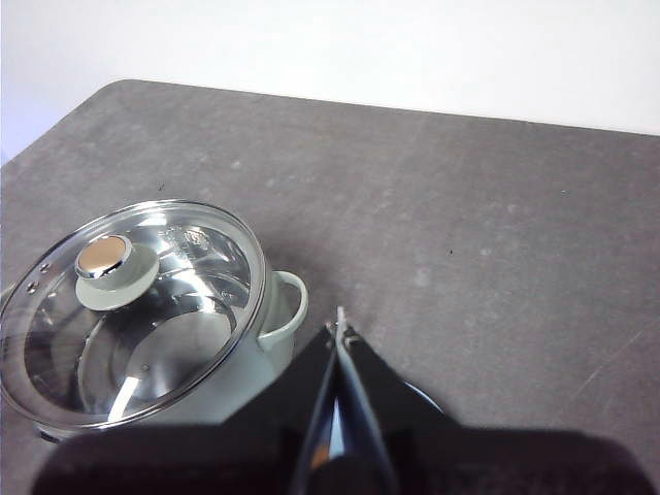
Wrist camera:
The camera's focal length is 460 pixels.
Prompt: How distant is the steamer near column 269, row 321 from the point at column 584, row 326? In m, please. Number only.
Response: 0.326

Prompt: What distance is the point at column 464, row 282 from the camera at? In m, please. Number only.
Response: 0.541

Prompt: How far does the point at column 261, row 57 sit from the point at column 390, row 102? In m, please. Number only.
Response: 0.247

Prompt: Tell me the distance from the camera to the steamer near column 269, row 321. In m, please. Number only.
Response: 0.401

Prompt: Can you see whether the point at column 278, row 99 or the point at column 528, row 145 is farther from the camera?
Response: point at column 278, row 99

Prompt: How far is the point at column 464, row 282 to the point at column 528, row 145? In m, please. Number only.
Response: 0.270

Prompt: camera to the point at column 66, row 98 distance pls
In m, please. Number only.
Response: 1.097

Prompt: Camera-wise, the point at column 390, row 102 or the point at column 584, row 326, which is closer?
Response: point at column 584, row 326

